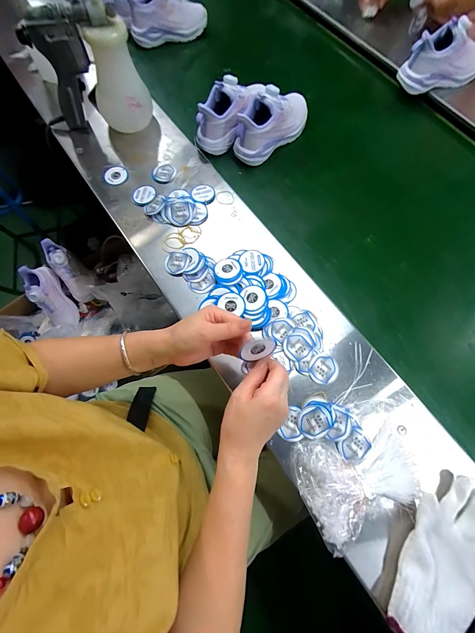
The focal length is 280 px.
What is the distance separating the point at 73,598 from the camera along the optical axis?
19.2cm

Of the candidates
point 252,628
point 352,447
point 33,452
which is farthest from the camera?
point 252,628

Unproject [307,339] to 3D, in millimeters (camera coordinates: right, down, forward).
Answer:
(115, 38, 461)

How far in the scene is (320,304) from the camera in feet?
1.621

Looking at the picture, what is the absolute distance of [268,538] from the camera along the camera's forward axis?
48.4 cm

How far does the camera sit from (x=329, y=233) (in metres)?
0.572

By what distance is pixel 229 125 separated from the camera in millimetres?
572

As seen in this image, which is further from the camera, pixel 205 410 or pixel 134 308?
pixel 134 308

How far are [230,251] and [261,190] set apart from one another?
0.191 metres

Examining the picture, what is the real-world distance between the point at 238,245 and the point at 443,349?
41.1 cm

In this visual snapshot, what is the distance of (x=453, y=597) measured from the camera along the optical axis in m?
0.345

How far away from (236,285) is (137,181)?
0.297 m

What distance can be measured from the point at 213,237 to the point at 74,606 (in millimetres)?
488

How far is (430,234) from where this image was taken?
0.615 meters

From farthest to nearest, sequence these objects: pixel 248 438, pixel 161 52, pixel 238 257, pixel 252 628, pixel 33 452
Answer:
pixel 252 628, pixel 161 52, pixel 238 257, pixel 248 438, pixel 33 452

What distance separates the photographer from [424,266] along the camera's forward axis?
1.842ft

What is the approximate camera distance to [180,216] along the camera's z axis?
0.529 meters

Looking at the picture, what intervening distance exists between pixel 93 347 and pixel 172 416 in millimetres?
216

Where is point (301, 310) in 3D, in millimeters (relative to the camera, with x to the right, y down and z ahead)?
(110, -11, 485)

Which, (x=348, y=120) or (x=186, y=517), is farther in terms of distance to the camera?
(x=348, y=120)

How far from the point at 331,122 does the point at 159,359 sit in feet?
2.402

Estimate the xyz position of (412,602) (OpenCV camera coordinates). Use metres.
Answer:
(0.208, 0.340, 0.334)

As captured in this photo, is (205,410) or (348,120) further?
(348,120)
